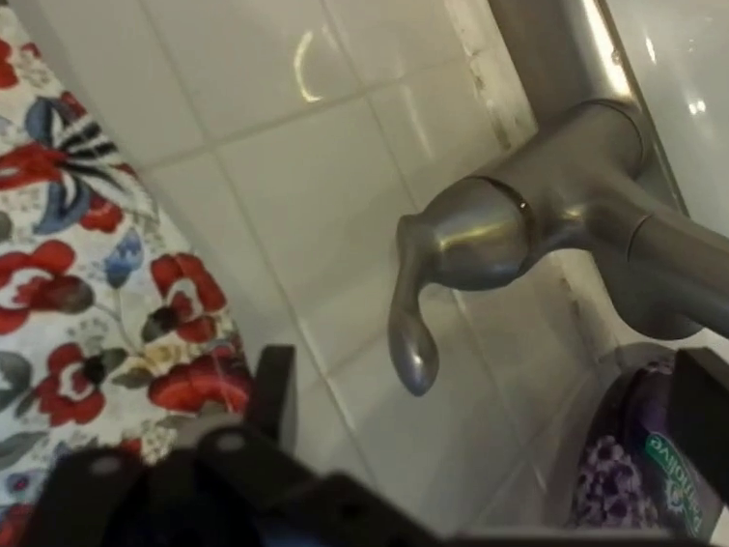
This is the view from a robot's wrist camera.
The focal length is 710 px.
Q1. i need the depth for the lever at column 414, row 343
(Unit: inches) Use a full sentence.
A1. Along the camera's viewing axis, the lever at column 414, row 343 is 9.1 inches out.

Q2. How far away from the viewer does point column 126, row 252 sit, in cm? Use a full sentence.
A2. From where the picture was taken, point column 126, row 252 is about 17.4 centimeters away.

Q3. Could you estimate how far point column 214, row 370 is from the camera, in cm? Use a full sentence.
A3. Looking through the camera, point column 214, row 370 is about 18.2 centimeters away.

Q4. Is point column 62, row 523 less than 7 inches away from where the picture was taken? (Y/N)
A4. Y

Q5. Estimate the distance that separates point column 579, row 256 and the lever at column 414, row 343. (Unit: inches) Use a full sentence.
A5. Measured point to point, point column 579, row 256 and the lever at column 414, row 343 are 10.6 inches apart.

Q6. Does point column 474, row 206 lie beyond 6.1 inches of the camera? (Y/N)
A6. Y

